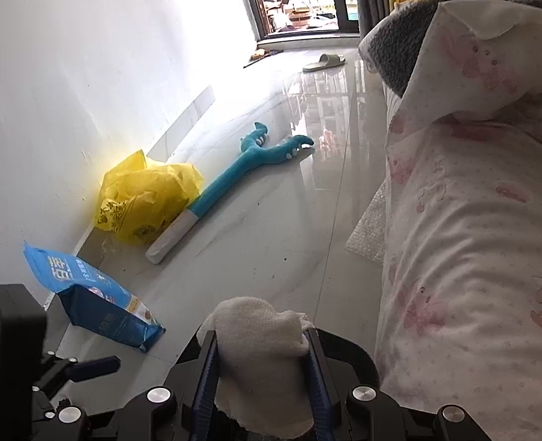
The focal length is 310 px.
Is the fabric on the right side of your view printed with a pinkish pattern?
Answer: Yes, the pale fabric on the right has a pinkish pattern.
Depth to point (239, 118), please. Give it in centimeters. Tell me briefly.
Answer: Estimated at 128.1 centimeters.
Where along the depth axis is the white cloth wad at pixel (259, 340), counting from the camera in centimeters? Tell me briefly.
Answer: Looks like 9.5 centimeters.
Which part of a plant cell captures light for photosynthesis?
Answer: The chloroplast
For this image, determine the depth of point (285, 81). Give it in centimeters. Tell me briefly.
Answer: 146.7 centimeters.
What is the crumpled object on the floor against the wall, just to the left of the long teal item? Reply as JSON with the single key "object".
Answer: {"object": "yellow plastic bag"}
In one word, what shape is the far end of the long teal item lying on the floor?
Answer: Forked
